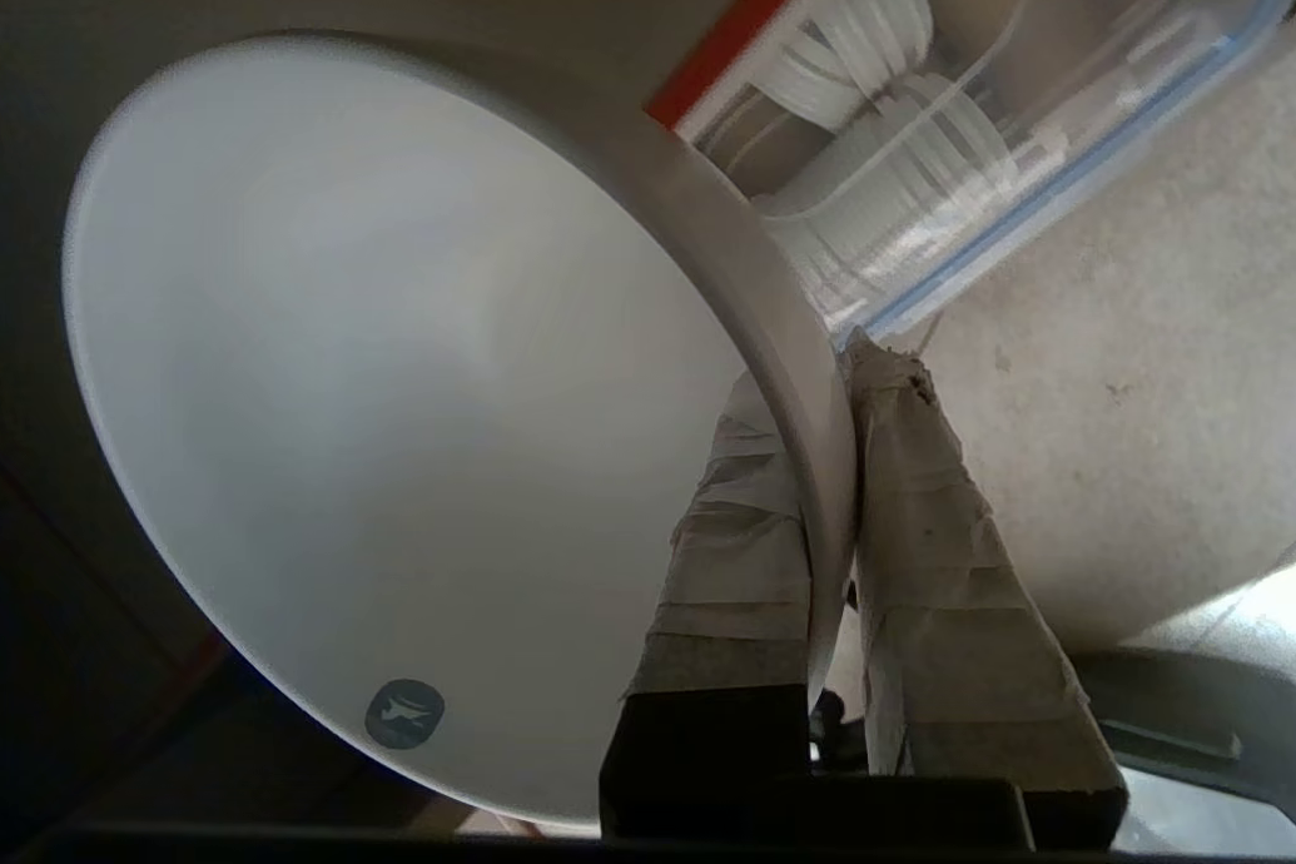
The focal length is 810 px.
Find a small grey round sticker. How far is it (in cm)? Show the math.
Pixel: (407, 705)
Edges: (374, 699), (435, 729)
Span in pixels = √((435 − 374)² + (729 − 699)²) = 68 px
True span ≈ 1.1 cm
Depth = focal length × true span ÷ span in pixels = 810 × 1.1 ÷ 68 = 13.1 cm
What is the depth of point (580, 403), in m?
0.134
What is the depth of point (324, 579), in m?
0.130
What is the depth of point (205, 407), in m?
0.118
